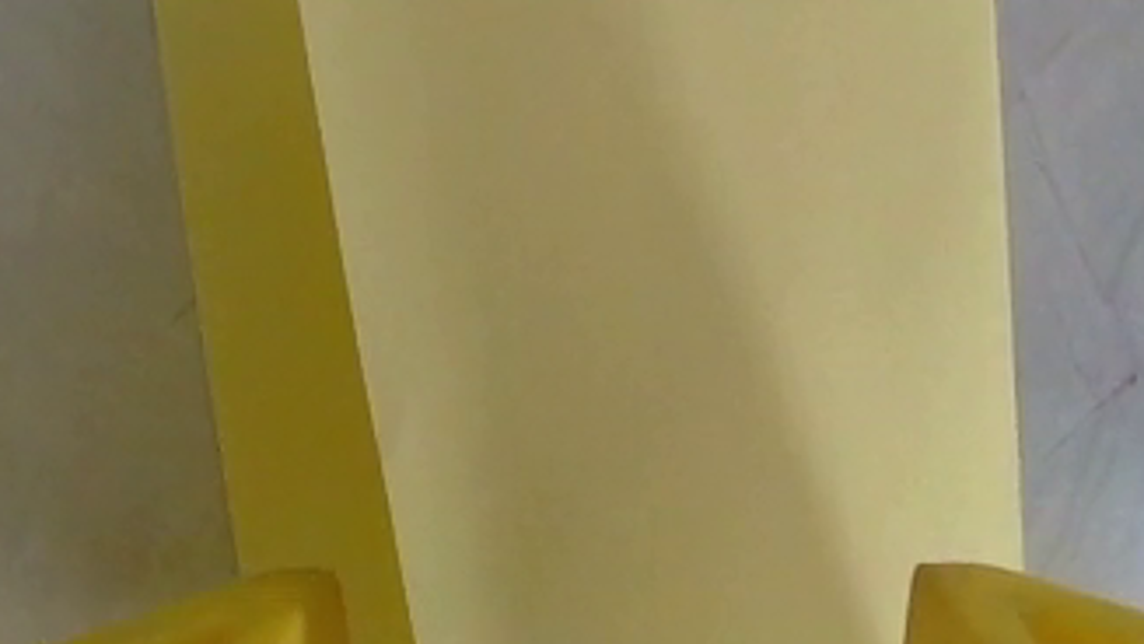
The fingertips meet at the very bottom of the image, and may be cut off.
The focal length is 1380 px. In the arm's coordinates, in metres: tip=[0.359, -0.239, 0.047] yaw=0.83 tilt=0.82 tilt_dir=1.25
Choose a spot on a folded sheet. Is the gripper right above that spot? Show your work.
Folded sheet: pixel (652, 327)
Going straight down, the gripper lands at: (448, 547)
Offset right in the picture ≈ 0.022 m
Offset up in the picture ≈ 0.013 m
Picture right, in the arm's axes = (cos(yaw), sin(yaw)) = (cos(0.83), sin(0.83)) = (0.675, 0.738)
Picture up, in the arm's axes = (-sin(yaw), cos(yaw)) = (-0.738, 0.675)
Move = offset right × picture right + offset up × picture up = 0.022 × (0.675, 0.738) + 0.013 × (-0.738, 0.675) = (0.005, 0.025) m
Target = tip + move = (0.359, -0.239) + (0.005, 0.025) = (0.364, -0.214) m
Distance to move = √(0.005² + 0.025²) = 0.025 m
Lined up (within 0.02 m)? 0.025 ≥ 0.02, so no
